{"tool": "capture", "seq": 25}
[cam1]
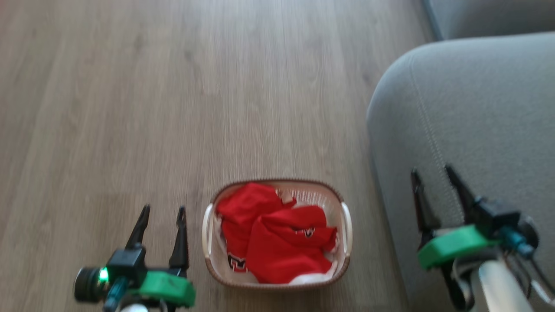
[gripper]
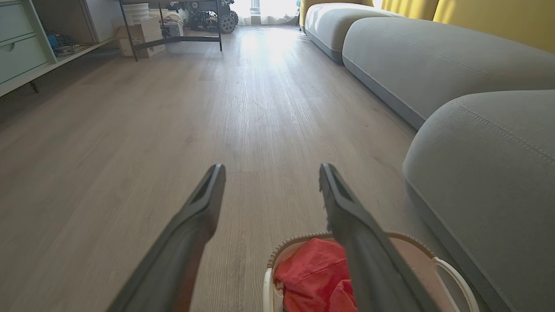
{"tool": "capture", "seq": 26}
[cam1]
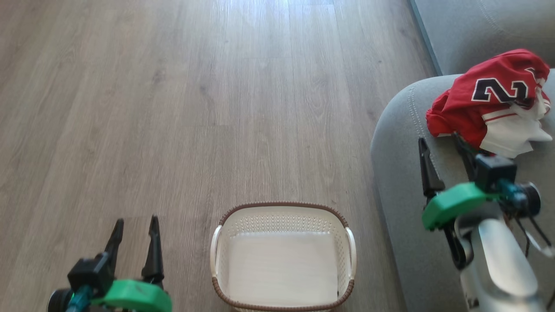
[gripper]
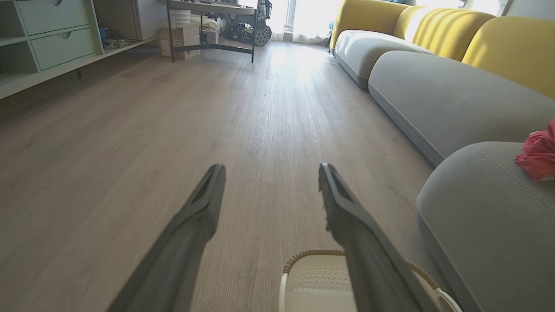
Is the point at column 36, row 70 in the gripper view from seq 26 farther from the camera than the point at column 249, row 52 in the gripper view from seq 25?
no
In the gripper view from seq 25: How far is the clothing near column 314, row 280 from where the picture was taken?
0.38 meters
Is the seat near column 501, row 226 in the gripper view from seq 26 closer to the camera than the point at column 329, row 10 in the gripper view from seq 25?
yes
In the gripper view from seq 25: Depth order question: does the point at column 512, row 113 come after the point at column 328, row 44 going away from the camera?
no
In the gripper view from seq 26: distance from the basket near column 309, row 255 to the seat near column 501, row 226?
0.36 meters
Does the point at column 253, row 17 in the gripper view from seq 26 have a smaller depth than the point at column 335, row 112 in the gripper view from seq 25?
no
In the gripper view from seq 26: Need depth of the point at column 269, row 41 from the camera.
3.57 meters
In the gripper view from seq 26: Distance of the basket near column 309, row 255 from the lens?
0.47 meters
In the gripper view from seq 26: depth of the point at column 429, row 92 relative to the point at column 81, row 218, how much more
0.39 meters
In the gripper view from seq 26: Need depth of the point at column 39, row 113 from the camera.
1.11 meters
